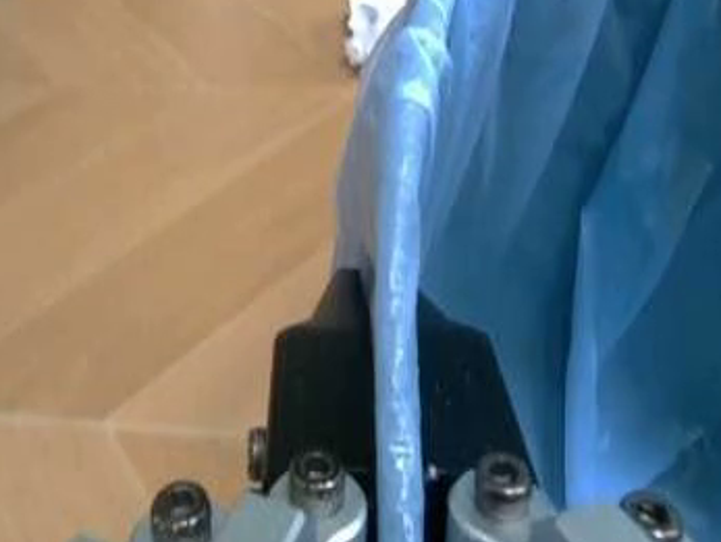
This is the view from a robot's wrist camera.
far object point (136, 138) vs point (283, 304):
point (136, 138)
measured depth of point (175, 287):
0.660 m
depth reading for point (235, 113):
0.819 m
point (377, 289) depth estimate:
0.105 m
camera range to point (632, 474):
0.268 m
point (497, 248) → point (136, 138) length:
0.667 m
